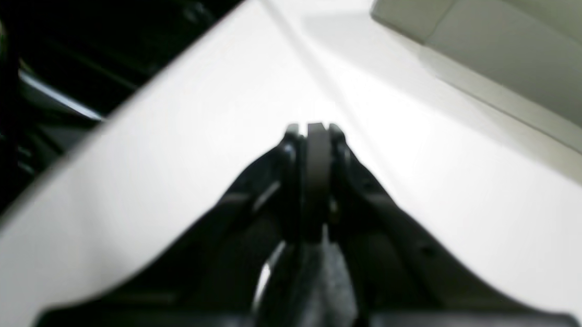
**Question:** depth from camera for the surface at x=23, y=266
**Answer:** About 0.228 m from the camera.

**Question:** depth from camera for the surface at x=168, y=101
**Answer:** About 0.316 m from the camera.

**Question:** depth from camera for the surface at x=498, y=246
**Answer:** About 0.296 m from the camera.

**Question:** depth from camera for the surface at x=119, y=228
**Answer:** About 0.250 m from the camera.

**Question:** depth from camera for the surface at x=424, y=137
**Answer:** About 0.354 m from the camera.

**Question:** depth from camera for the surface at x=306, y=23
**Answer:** About 0.426 m from the camera.

